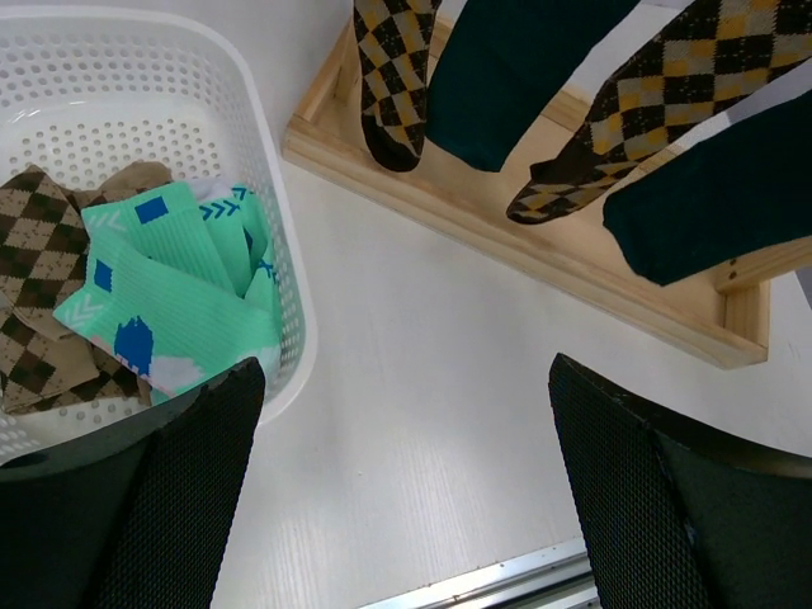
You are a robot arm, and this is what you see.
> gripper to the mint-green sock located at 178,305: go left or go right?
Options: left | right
left
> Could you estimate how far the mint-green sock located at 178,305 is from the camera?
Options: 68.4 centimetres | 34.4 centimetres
34.4 centimetres
